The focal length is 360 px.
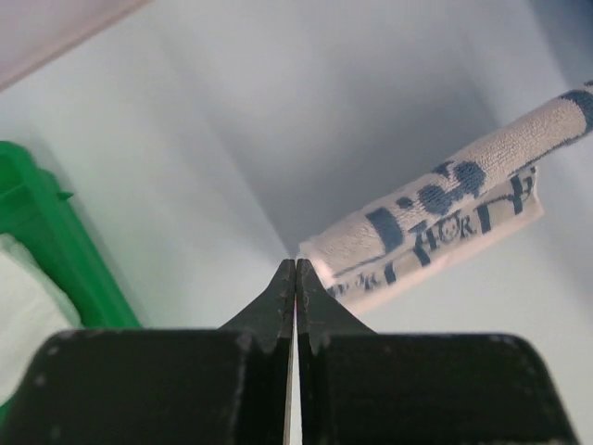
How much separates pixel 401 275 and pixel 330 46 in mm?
250

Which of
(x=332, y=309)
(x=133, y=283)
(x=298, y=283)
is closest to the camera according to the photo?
(x=332, y=309)

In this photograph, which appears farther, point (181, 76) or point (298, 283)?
point (181, 76)

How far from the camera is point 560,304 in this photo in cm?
38.7

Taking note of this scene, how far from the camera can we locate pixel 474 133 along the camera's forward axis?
1.285 feet

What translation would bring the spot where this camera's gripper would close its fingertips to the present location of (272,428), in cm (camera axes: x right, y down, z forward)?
(-0.3, 2.0, -8.3)

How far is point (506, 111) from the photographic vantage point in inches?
15.52

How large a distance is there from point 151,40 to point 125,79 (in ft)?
0.160

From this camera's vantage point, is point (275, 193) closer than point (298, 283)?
No

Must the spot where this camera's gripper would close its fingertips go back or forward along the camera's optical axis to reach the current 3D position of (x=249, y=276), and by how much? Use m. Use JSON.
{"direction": "forward", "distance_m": 0.219}

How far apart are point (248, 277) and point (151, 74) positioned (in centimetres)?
23.0

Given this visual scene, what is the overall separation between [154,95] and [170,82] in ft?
0.071

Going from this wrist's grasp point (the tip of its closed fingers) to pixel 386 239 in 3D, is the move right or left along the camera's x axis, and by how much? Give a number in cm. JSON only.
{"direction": "right", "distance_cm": 6.3}

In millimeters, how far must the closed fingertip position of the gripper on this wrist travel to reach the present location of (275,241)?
224

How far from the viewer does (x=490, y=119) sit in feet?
1.288

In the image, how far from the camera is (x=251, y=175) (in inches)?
14.81

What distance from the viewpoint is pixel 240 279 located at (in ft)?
1.208

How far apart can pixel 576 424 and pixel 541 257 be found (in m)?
0.182

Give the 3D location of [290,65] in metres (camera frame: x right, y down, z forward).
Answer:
(-0.007, -0.163, 0.387)

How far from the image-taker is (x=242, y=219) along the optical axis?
1.221 ft

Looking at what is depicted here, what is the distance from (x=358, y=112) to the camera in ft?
1.273

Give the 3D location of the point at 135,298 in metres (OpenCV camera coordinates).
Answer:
(-0.160, 0.077, 0.363)

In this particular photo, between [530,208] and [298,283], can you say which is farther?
[530,208]

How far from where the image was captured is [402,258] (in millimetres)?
358

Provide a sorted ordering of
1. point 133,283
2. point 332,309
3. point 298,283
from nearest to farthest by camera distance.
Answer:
1. point 332,309
2. point 298,283
3. point 133,283

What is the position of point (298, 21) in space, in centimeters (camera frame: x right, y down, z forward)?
(0.2, -21.1, 39.0)

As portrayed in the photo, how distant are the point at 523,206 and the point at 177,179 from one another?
356 mm
